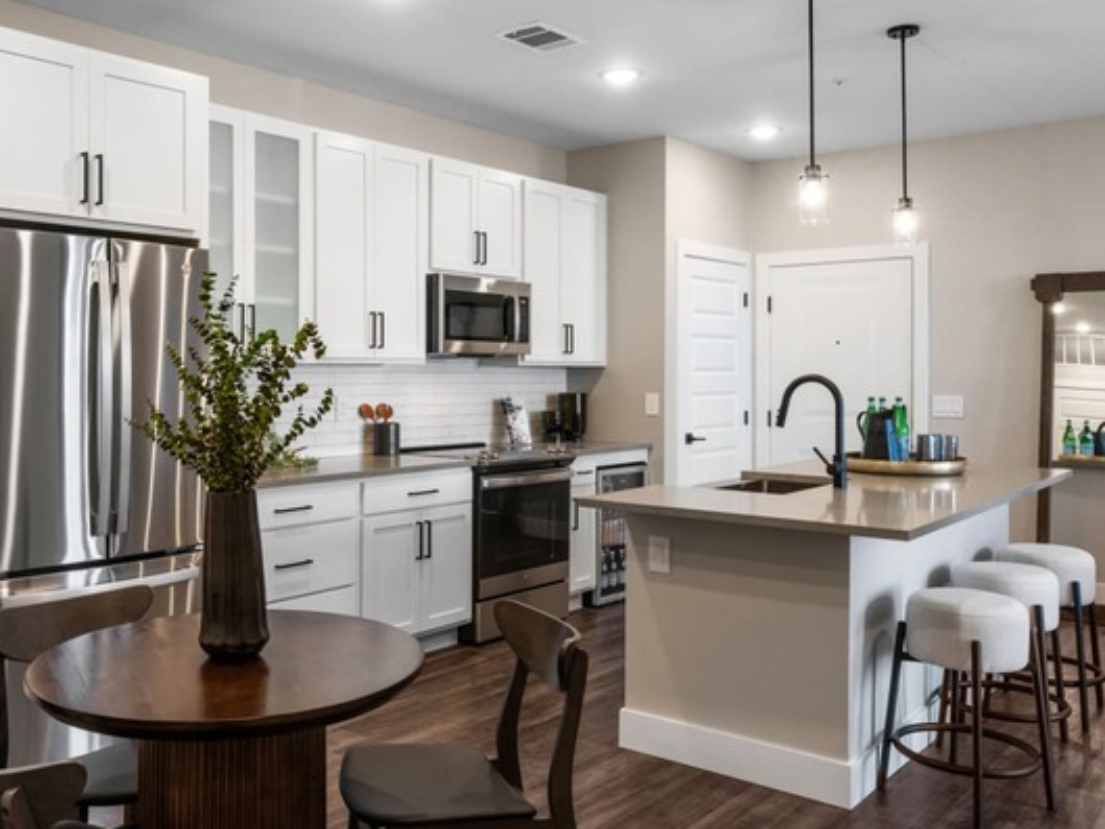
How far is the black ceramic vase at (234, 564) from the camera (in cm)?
204.7
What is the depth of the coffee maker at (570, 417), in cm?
649.2
